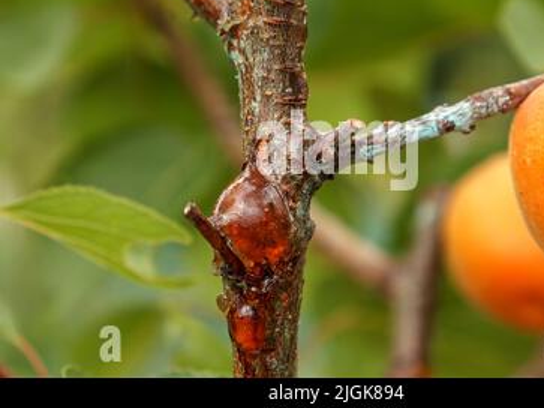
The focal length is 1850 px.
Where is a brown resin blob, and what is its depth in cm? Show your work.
Location: (254, 221)
Edges: (242, 171), (272, 270)
Size in the image = sqrt((272 - 242)^2 + (270 - 171)^2) = 103 px
True size ≈ 2.0 cm
Distance from the camera = focal length * true size / size in the image = 1850 * 2.0 / 103 = 35.9 cm
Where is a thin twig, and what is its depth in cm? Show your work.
Location: (417, 293)
Edges: (405, 377), (432, 191)
Size in the image = sqrt((432 - 405)^2 + (377 - 191)^2) = 188 px
True size ≈ 5.6 cm
Distance from the camera = focal length * true size / size in the image = 1850 * 5.6 / 188 = 55.1 cm
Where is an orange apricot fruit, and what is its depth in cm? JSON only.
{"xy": [508, 257], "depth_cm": 52.9}
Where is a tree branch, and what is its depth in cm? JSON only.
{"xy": [230, 144], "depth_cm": 57.5}
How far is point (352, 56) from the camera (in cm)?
62.0
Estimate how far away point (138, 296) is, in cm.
61.6
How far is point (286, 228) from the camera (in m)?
0.35
